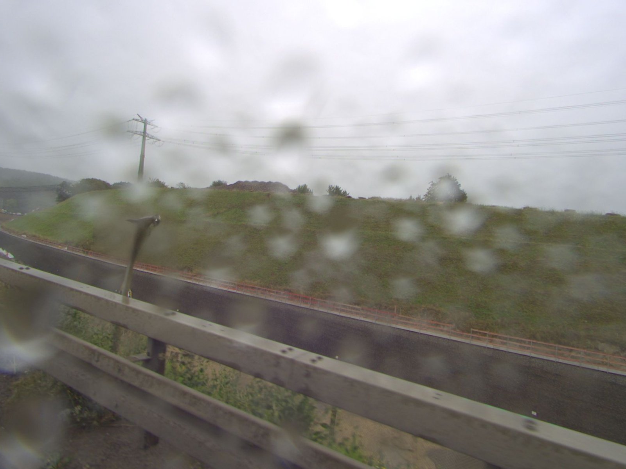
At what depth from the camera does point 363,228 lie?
6711cm

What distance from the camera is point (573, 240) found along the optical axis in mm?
51180

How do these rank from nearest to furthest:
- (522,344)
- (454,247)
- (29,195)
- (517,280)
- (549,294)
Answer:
(29,195) < (522,344) < (549,294) < (517,280) < (454,247)

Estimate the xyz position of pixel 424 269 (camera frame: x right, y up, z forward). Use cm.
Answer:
(1428, -443, 5017)

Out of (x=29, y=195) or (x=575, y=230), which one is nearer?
(x=29, y=195)

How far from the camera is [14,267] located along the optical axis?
3082 mm

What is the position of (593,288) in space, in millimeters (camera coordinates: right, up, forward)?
(29163, -5461, 41205)

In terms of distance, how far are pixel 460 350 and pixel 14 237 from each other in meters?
40.3

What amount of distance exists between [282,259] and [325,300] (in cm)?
1374

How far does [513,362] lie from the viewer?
35.3m

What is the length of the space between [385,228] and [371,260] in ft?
37.7

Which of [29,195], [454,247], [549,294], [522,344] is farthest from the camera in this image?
[454,247]

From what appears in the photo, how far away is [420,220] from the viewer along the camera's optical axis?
6445 centimetres

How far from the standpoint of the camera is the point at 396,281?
162 ft

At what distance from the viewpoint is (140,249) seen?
3.07 m

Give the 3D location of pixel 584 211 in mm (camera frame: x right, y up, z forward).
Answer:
(38650, 3116, 56584)

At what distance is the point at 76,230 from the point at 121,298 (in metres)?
35.0

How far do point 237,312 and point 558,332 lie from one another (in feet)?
124

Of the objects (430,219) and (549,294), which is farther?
(430,219)

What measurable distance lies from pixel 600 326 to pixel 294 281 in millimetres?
34633

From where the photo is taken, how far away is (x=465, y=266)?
48.9 metres

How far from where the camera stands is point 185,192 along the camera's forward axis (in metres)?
3.31

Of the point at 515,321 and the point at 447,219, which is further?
the point at 447,219
